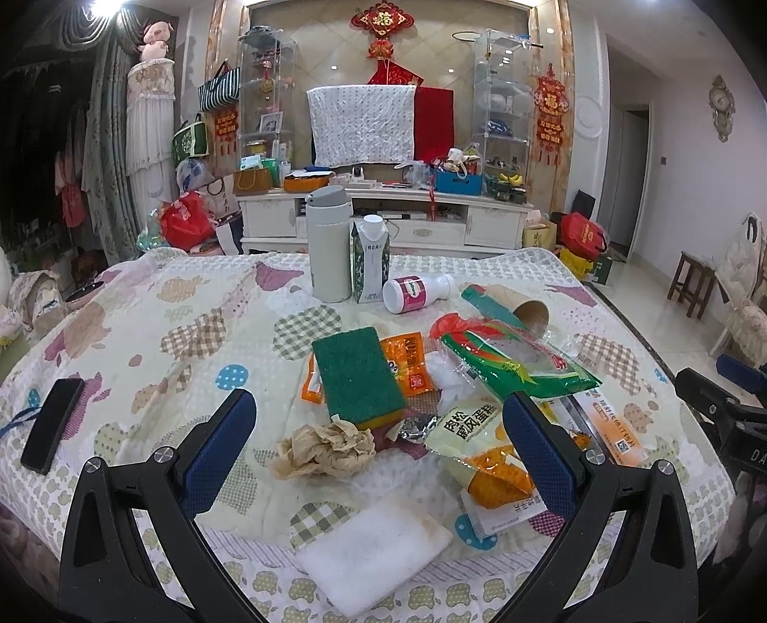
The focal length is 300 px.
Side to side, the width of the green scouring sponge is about 6.5 cm.
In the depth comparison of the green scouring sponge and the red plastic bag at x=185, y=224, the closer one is the green scouring sponge.
